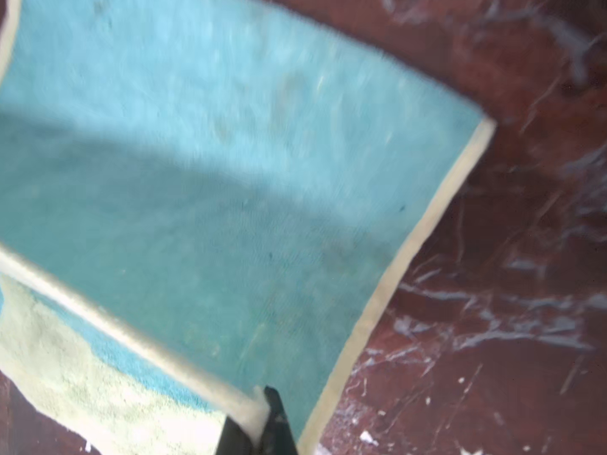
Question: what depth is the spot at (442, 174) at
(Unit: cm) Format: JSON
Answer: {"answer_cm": 14.3}

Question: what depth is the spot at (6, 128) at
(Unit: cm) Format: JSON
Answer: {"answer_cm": 14.3}

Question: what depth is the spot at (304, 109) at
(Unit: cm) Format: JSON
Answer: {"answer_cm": 14.2}

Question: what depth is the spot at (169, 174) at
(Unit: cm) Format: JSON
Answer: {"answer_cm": 14.1}

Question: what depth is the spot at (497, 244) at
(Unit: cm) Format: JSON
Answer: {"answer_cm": 15.5}

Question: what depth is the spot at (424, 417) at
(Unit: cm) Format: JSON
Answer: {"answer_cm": 15.7}

